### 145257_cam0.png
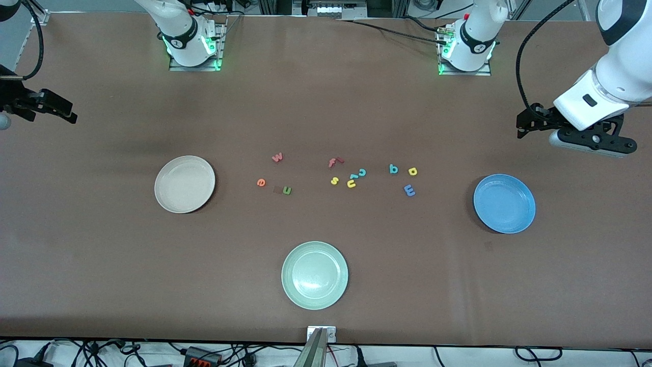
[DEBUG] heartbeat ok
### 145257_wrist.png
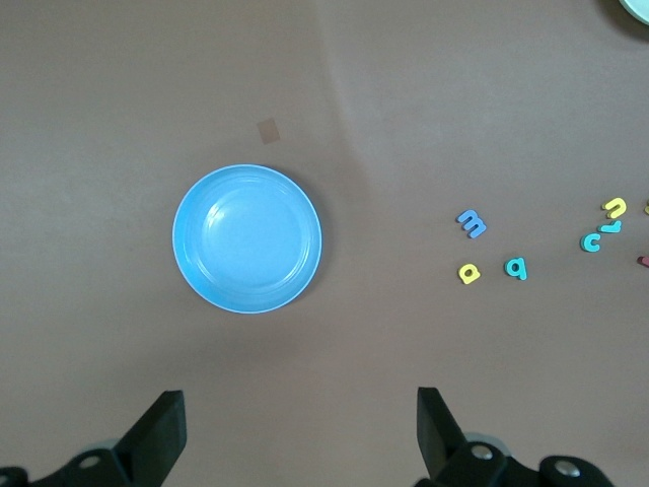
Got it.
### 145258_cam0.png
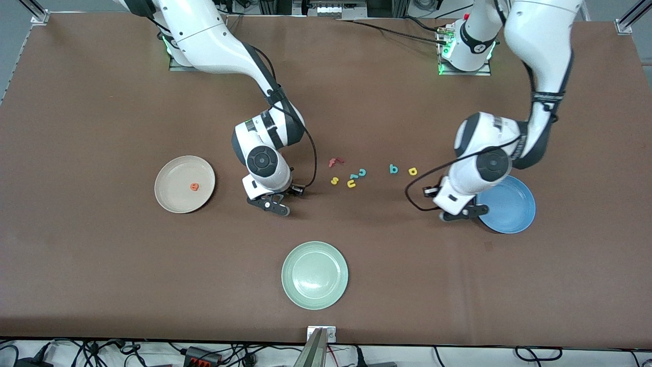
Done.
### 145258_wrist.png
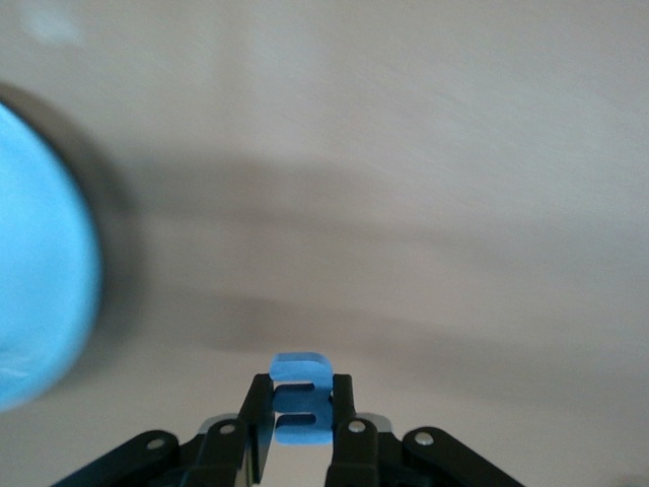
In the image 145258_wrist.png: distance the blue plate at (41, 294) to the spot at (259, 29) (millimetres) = 197
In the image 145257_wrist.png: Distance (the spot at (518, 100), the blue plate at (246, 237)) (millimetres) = 401
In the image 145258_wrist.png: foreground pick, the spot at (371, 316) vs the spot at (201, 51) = spot at (201, 51)
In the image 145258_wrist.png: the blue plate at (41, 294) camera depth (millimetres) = 231
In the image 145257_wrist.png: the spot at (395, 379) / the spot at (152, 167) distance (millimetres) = 451
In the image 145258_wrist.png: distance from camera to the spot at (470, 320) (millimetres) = 236
